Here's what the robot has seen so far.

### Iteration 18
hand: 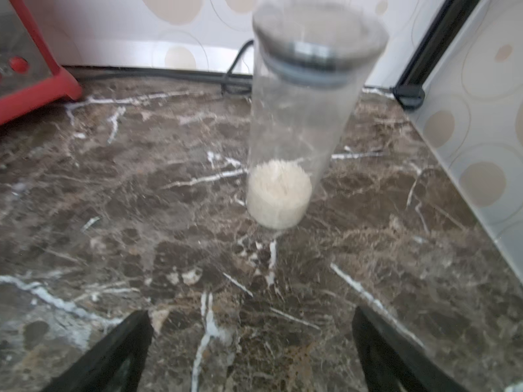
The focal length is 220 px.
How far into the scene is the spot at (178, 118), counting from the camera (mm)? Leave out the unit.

299

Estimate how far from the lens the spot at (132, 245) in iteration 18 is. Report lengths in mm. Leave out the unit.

193


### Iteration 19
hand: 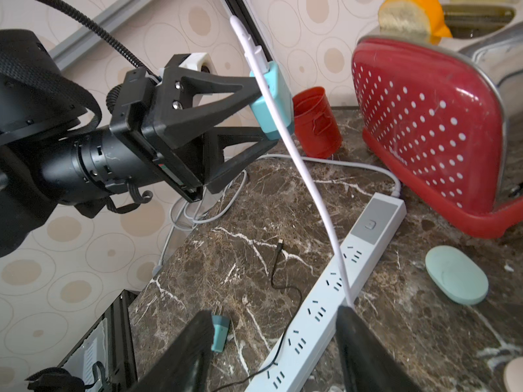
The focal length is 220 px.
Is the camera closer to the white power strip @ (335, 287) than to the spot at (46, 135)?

no

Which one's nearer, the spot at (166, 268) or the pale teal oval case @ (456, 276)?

pale teal oval case @ (456, 276)


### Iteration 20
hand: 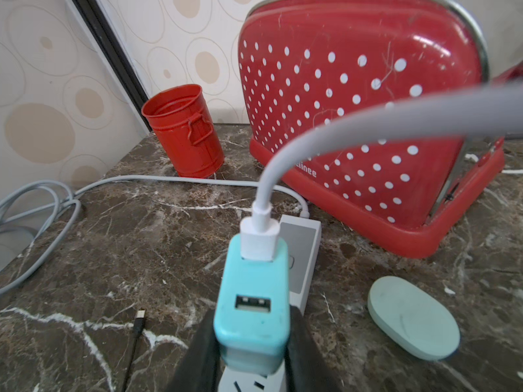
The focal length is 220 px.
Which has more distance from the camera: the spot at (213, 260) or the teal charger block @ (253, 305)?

spot at (213, 260)

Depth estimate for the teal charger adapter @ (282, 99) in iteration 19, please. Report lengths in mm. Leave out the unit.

173

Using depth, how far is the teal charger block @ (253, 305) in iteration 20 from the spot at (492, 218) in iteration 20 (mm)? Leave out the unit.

287


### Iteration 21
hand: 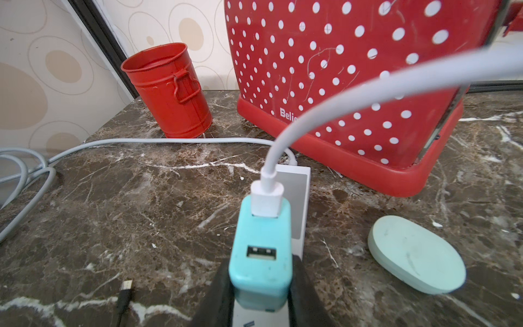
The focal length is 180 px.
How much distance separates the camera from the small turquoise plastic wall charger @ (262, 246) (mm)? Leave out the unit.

78


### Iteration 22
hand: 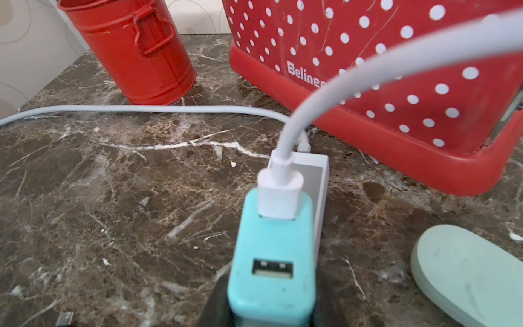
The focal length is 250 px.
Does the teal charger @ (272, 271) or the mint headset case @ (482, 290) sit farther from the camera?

mint headset case

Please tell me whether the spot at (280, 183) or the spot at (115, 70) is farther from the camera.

spot at (115, 70)

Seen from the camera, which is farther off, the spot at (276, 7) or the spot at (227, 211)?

spot at (227, 211)


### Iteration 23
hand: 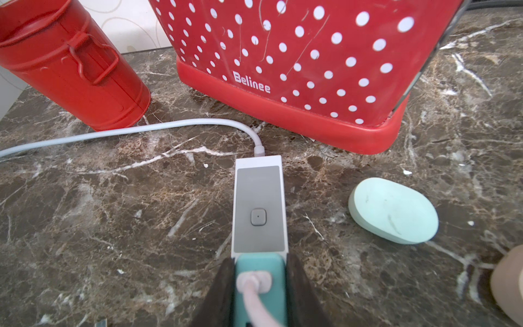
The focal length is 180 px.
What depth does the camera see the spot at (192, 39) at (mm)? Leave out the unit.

183

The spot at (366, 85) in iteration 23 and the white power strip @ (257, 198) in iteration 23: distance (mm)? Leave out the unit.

111

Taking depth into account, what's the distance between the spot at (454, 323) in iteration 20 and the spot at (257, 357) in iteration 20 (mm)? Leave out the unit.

170

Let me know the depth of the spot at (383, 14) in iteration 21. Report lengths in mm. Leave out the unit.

115

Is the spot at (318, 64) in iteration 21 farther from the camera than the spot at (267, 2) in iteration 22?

no

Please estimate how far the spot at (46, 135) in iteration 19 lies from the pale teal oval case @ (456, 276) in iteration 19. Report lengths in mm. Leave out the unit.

395

